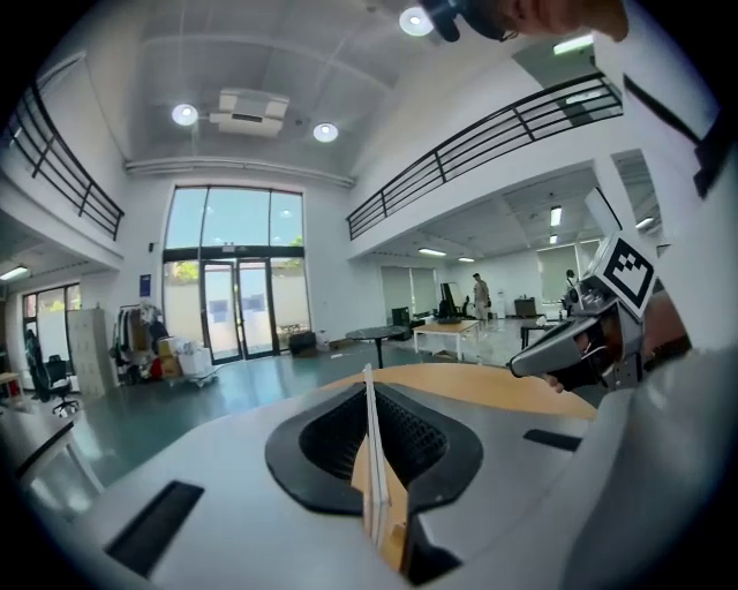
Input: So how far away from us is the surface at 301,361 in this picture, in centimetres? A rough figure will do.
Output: ~325 cm
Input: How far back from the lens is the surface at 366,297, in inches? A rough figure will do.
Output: ~193 in
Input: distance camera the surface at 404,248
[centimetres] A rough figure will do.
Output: ~480 cm
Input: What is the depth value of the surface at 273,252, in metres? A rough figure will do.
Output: ~3.76 m
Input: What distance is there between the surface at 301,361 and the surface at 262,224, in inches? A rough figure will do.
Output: ~130 in
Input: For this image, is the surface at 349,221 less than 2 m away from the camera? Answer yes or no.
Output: No
